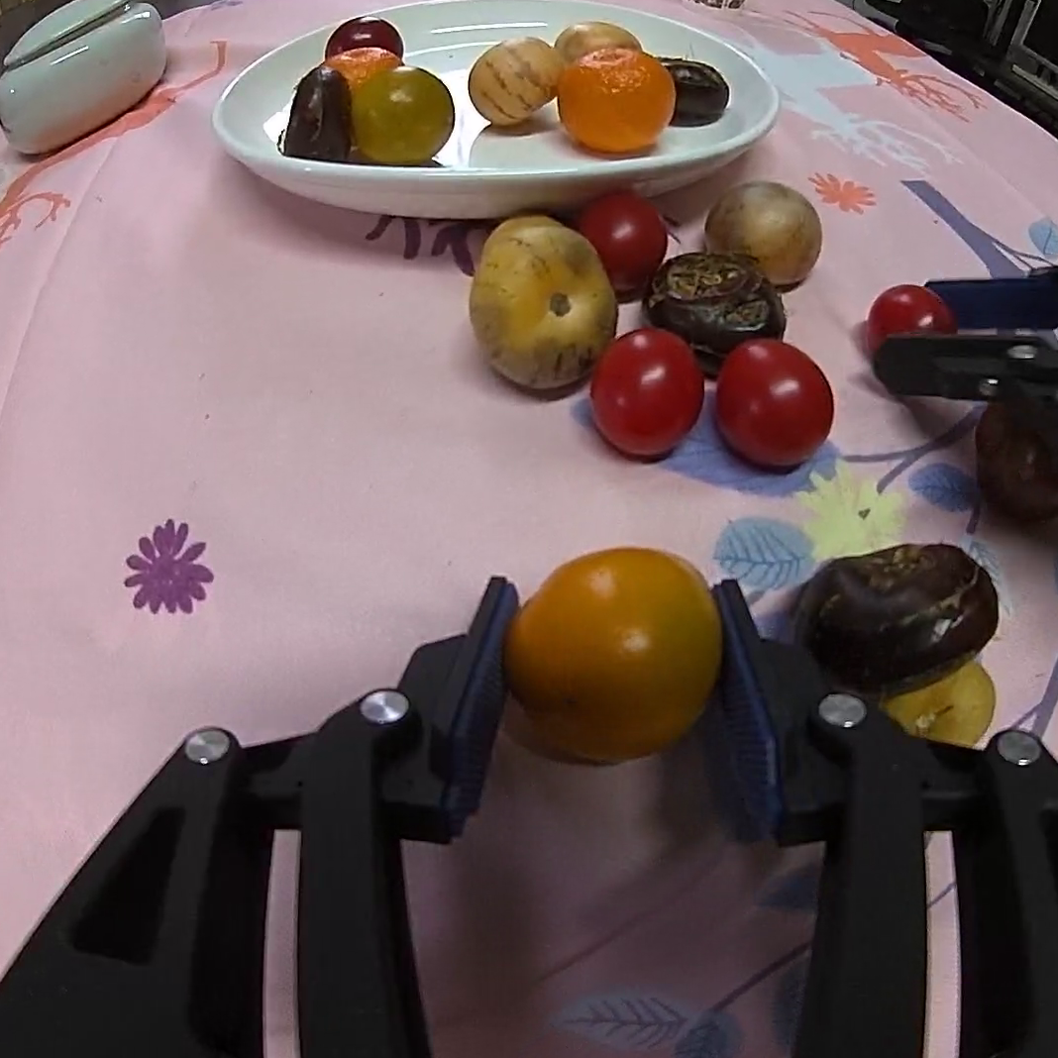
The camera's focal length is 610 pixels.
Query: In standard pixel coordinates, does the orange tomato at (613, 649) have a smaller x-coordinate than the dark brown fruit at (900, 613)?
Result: yes
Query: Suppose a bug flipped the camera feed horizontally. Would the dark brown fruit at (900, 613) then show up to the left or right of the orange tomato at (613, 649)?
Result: left
